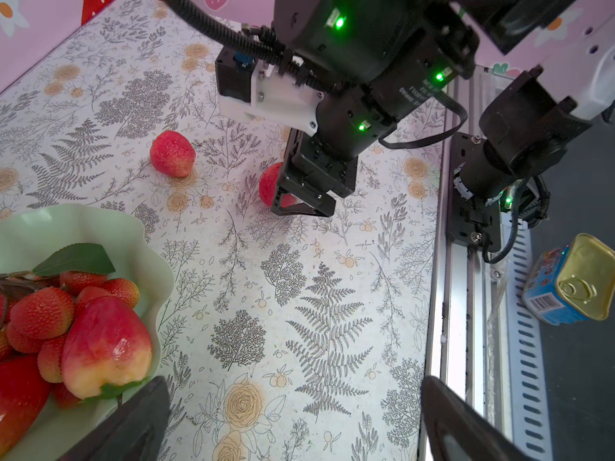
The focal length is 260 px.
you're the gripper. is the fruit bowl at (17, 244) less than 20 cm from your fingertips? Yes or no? No
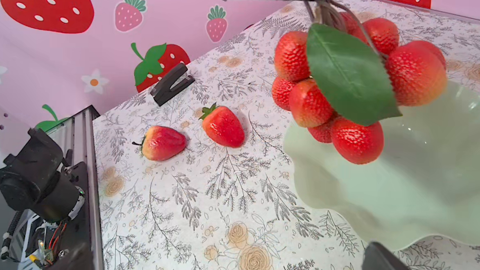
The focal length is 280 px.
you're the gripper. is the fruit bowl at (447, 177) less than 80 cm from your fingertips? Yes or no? Yes
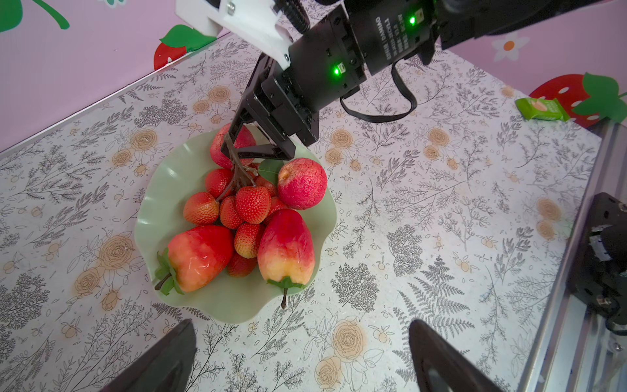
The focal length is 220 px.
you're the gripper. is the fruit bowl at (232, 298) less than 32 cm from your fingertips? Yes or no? Yes
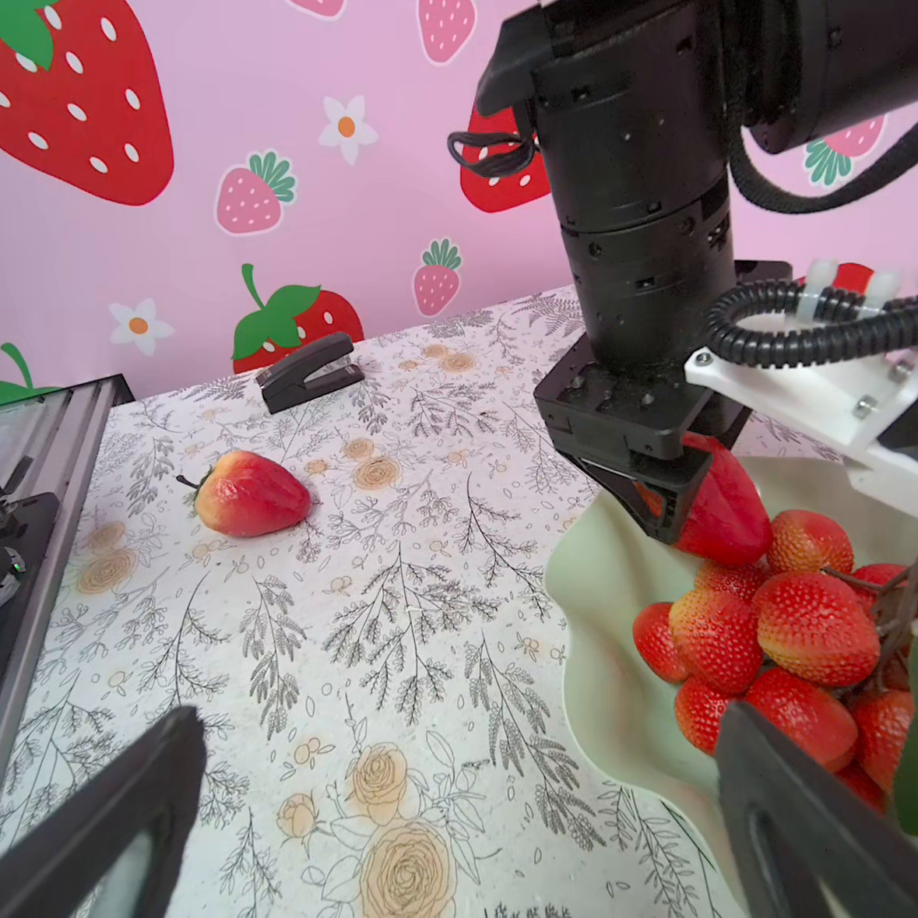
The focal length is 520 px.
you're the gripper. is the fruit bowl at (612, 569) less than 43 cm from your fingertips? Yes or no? Yes
